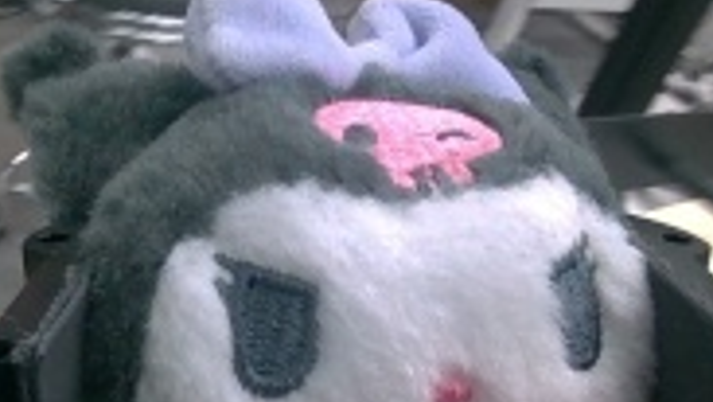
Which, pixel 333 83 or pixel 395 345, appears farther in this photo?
pixel 333 83

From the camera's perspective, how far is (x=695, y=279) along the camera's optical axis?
87 mm

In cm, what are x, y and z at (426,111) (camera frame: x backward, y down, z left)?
(-9.8, -1.0, -0.8)

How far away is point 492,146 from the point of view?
9.3cm

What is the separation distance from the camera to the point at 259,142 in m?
0.088

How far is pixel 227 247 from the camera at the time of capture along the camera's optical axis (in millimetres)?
82

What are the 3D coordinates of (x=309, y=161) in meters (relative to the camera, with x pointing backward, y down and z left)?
(-0.086, -0.004, 0.005)

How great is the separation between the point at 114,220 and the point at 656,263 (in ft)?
0.186

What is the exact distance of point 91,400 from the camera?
0.273ft

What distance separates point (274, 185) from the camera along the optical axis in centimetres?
8.4

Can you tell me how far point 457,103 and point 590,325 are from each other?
0.031 meters

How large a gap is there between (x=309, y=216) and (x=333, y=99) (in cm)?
2.3

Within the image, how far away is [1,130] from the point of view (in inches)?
59.62

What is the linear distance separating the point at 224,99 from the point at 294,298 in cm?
2.9

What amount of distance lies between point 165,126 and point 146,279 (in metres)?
0.024

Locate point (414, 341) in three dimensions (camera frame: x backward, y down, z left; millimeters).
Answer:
(-78, 13, -5)

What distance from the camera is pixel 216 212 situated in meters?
0.084

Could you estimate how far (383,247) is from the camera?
0.262 ft

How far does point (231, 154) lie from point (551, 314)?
3.5 centimetres
